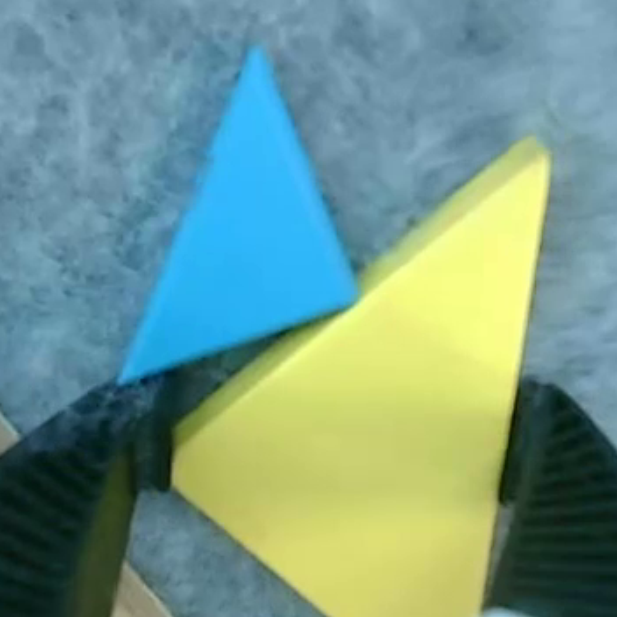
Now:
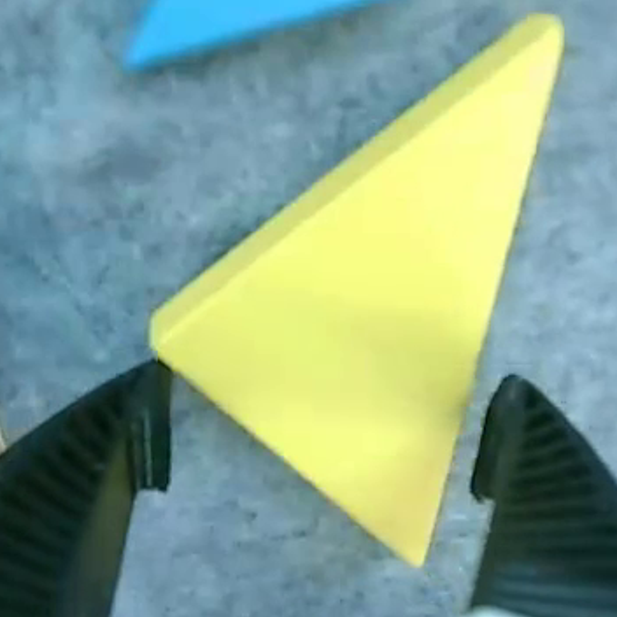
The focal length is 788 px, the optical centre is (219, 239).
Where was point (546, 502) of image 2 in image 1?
on the gripper
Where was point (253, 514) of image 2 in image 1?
out of view
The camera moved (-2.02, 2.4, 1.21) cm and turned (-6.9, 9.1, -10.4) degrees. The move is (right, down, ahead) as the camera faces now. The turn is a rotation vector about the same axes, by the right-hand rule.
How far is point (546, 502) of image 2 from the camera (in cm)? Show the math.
Same point in image 1: it moves with the camera, so can't triangulate
Estimated depth ≈ 9.2 cm
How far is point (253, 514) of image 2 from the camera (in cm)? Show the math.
Same point in image 1: out of view, so can't triangulate
Estimated depth ≈ 14.3 cm
